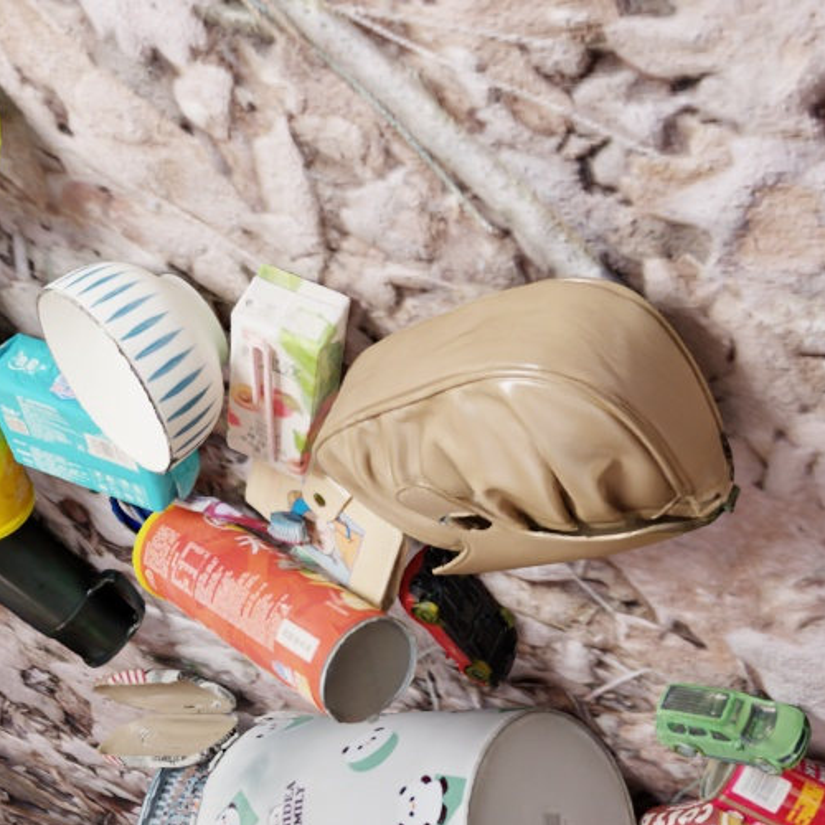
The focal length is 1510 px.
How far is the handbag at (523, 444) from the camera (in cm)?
73.0
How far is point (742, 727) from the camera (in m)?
0.89
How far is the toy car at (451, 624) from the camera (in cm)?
93.9
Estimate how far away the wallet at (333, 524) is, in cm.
89.6
